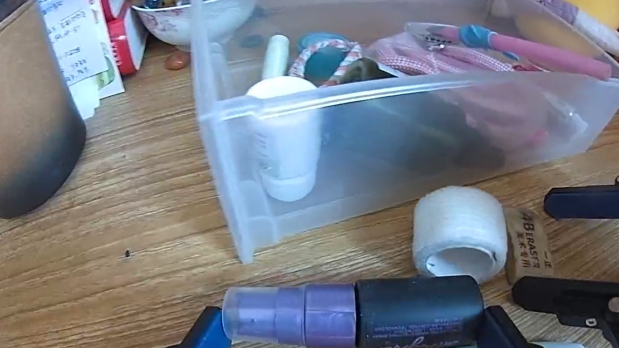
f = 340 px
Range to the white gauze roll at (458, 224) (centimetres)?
Roughly 11.9cm.

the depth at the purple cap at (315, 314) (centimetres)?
Looks like 10.5cm.

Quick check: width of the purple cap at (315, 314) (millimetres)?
Looks like 19mm.

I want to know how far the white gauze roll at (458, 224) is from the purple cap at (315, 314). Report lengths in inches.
It's about 2.3in.

